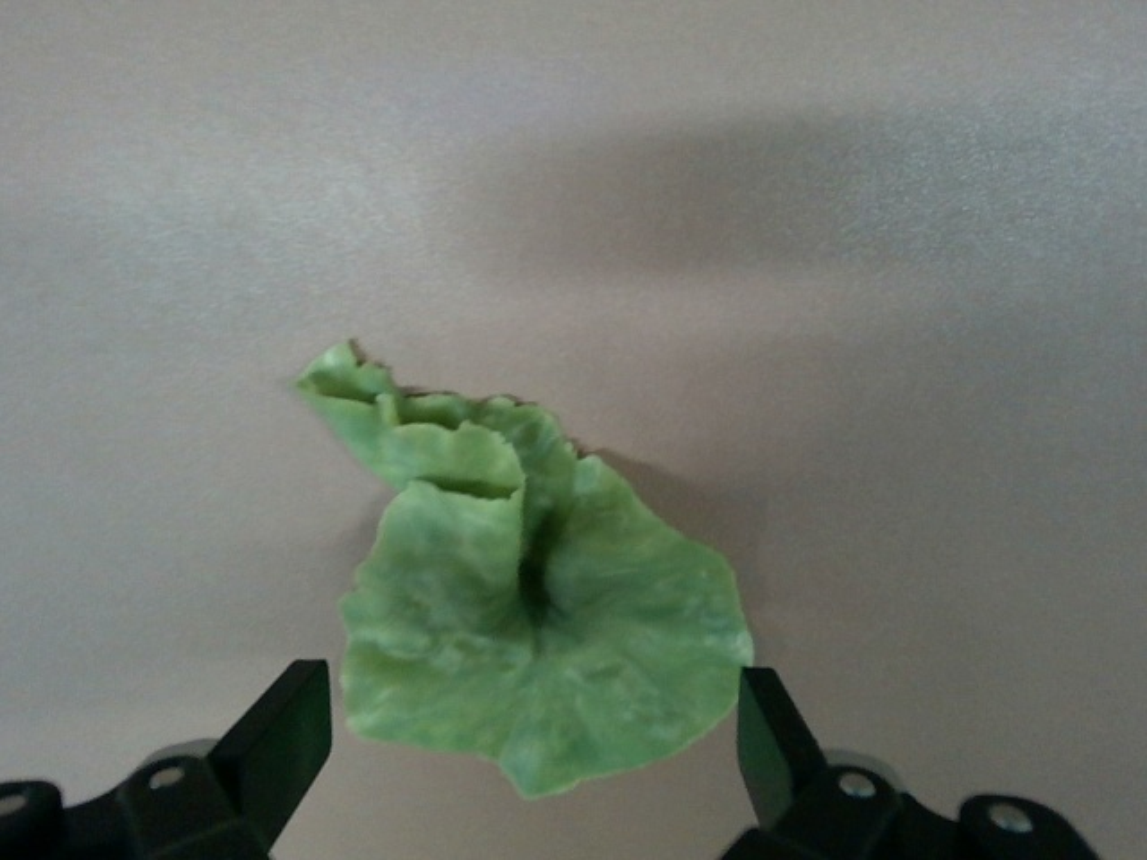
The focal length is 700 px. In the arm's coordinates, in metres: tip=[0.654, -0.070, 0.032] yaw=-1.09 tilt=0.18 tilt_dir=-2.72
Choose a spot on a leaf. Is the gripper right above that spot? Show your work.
Leaf: at (538, 619)
Where the gripper would land: (542, 639)
Offset right in the image ~ 0.000 m
Offset up in the image ~ 0.006 m
Image right, in the arm's axes = (cos(yaw), sin(yaw)) = (cos(-1.09), sin(-1.09)) = (0.462, -0.887)
Image up, in the arm's axes = (-sin(yaw), cos(yaw)) = (0.887, 0.462)
Move = offset right * image right + offset up * image up = 0.000 * (0.462, -0.887) + 0.006 * (0.887, 0.462) = (0.005, 0.003) m
Goal = tip + move = (0.654, -0.070) + (0.005, 0.003) = (0.659, -0.067) m
Distance to move = sqrt(0.005**2 + 0.003**2) = 0.006 m
Lined up (within 0.02 m)? 0.006 < 0.02, so yes
